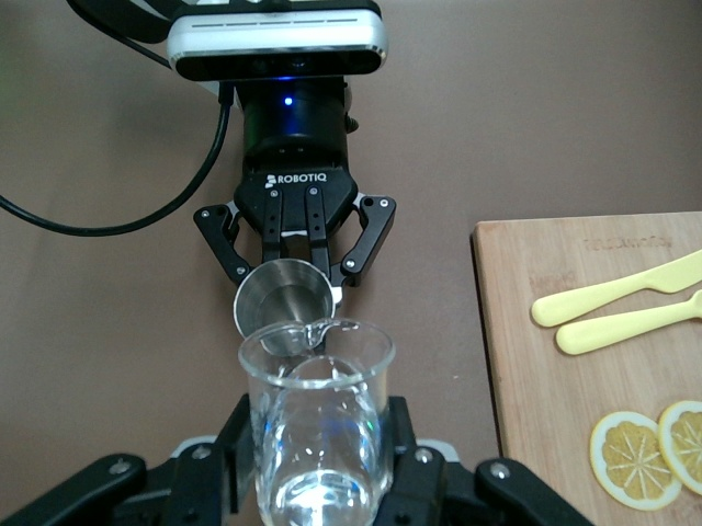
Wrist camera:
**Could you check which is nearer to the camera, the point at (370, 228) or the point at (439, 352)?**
The point at (370, 228).

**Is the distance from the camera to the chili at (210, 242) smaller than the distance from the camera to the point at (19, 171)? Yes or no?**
Not found.

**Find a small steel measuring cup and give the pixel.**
(286, 306)

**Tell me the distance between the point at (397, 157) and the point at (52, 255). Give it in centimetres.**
32.5 cm.

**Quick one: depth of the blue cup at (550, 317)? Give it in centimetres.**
No blue cup visible.

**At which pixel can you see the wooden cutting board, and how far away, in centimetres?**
(527, 363), 30.5 cm

